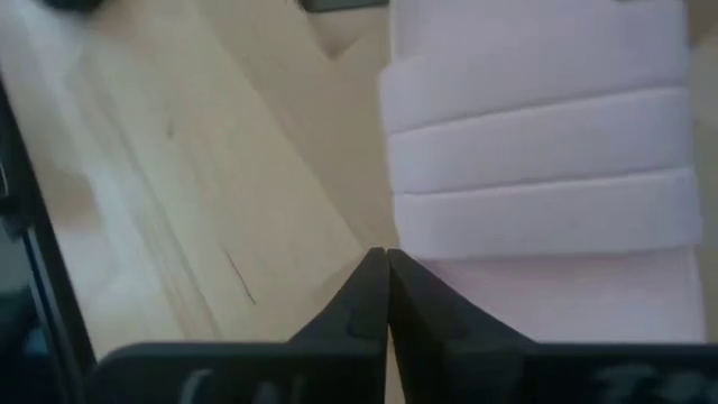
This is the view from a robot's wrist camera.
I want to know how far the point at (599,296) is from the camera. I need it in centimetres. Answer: It's 13.3 centimetres away.
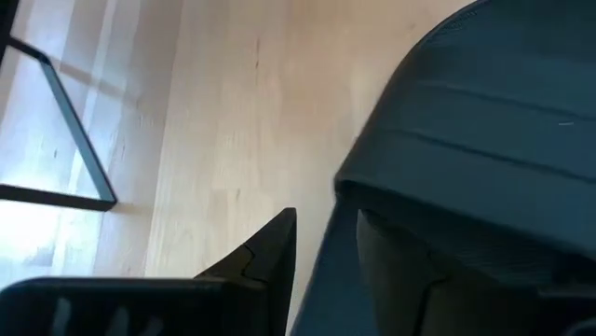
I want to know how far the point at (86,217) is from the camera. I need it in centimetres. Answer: It's 23.3 centimetres away.
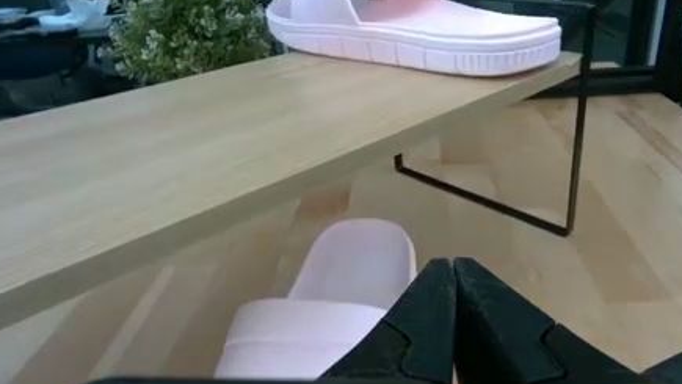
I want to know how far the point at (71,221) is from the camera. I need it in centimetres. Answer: It's 20.1 centimetres away.
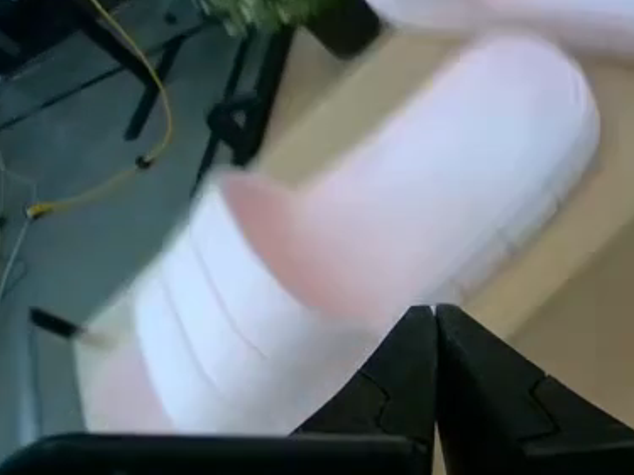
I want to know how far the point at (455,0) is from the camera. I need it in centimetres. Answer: It's 26.0 centimetres away.
